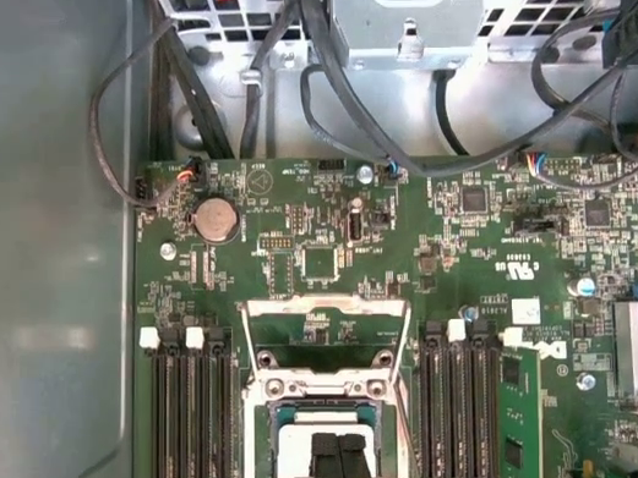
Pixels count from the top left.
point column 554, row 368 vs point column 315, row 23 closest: Point column 315, row 23
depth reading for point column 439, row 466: 216 mm
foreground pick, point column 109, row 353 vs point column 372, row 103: Point column 109, row 353
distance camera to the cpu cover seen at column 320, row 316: 227 mm
